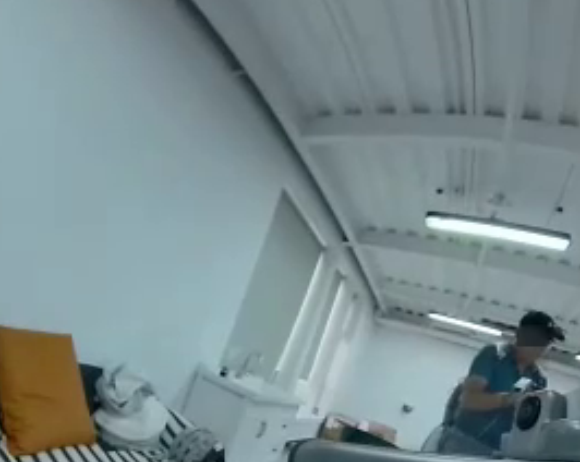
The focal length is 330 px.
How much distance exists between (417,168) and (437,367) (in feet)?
12.107

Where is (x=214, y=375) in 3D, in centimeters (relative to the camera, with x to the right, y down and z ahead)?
(-47.6, 95.5, 199.0)

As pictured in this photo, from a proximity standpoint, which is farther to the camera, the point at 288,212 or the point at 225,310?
the point at 288,212

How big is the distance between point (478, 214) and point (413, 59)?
67.72 inches

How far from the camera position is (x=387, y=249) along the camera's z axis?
3.973 metres

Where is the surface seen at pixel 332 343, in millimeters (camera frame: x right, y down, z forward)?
(647, 1575, 4589)

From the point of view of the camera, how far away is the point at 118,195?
1495 mm

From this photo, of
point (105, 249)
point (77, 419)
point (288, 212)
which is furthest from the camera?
point (288, 212)

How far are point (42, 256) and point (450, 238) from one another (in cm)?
378.9

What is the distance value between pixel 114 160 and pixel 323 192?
217.8 centimetres

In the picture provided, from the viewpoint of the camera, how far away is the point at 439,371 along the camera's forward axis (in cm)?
500.0

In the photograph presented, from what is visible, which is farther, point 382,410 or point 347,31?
point 382,410

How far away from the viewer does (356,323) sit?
5184 mm

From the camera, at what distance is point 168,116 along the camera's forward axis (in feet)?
5.746

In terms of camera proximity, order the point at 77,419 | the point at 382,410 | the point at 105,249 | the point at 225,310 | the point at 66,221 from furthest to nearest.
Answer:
the point at 382,410, the point at 225,310, the point at 105,249, the point at 66,221, the point at 77,419

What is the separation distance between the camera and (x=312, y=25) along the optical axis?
1967 mm

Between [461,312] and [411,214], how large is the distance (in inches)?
95.57

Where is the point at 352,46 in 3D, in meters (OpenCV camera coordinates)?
(0.410, -1.139, 2.034)

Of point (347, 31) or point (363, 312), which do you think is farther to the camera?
point (363, 312)

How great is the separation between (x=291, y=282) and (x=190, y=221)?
5.422 feet

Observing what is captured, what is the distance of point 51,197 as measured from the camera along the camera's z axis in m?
1.190

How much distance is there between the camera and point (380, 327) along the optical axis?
18.755 feet

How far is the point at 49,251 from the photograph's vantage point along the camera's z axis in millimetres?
1181
